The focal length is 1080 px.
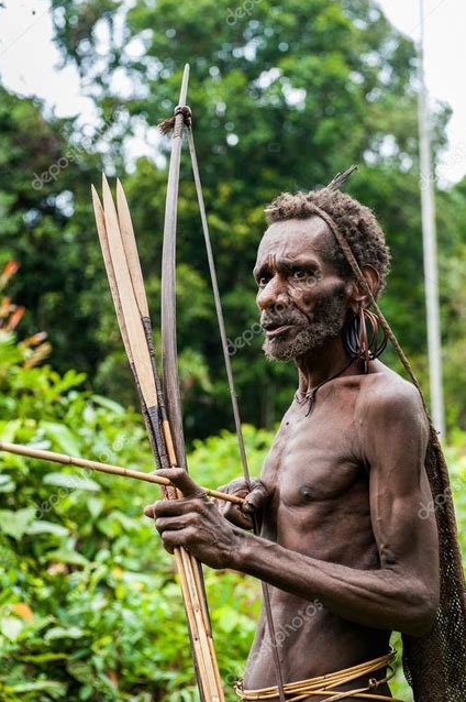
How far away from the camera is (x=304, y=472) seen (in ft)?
7.67

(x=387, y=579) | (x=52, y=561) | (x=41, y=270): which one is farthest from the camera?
(x=41, y=270)

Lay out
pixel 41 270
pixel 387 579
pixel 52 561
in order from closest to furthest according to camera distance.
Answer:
1. pixel 387 579
2. pixel 52 561
3. pixel 41 270

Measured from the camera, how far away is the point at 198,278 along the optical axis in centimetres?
1871

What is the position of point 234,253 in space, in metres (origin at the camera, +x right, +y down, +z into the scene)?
(0.03, -1.79, 19.77)

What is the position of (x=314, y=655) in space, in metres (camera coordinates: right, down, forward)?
(0.17, 0.64, 2.27)

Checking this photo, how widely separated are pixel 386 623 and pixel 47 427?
251 cm

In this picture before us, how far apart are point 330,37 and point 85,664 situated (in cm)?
1964

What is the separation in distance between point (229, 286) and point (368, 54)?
9.62m

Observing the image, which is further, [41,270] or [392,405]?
[41,270]

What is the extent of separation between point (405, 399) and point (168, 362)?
0.50m

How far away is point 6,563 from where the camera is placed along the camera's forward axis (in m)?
4.28

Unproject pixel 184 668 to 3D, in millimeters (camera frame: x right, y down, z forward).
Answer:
(-211, 1369, 4636)

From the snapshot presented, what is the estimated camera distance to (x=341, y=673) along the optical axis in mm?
2252

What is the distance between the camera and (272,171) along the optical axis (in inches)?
830

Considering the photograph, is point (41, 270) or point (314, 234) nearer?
point (314, 234)

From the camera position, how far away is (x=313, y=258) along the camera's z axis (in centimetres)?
237

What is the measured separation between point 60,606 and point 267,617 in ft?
7.60

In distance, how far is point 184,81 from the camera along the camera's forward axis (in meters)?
2.56

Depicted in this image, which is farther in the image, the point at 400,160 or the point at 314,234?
the point at 400,160

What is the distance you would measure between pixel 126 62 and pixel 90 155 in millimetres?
2460

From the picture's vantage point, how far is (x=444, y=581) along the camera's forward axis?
8.13 feet

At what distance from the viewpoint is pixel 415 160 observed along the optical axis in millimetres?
24170
